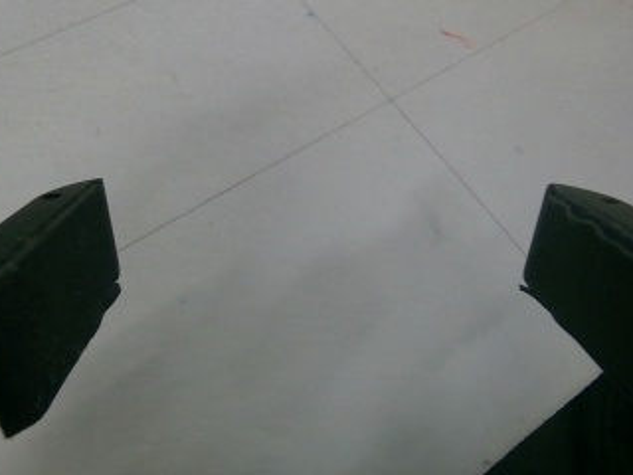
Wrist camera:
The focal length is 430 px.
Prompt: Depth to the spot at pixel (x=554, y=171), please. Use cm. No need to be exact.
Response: around 15cm

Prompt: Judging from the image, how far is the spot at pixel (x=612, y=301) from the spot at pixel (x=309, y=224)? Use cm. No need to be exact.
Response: around 8cm

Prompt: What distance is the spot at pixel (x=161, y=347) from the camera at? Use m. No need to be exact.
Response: around 0.12m

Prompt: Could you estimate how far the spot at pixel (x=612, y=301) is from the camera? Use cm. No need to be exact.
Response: around 7cm

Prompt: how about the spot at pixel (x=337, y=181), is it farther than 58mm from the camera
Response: yes

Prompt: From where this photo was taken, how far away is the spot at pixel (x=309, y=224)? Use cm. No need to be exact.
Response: around 14cm

